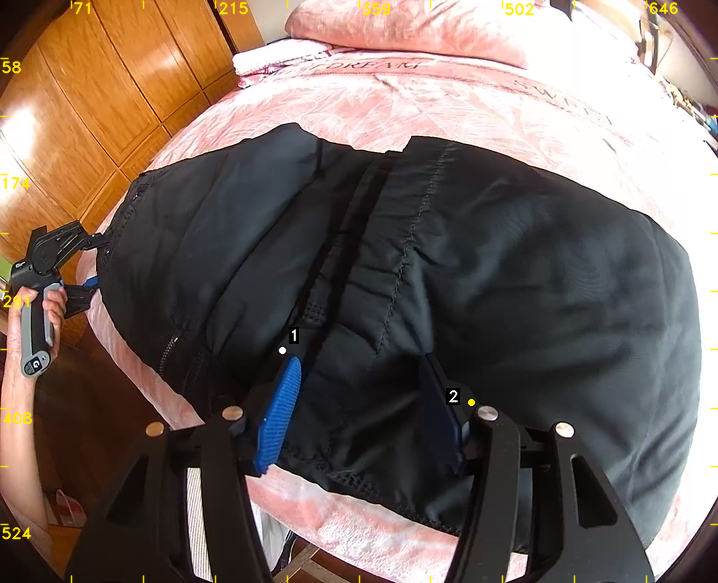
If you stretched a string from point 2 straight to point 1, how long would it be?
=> 8.9 centimetres.
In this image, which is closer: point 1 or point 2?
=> Point 2.
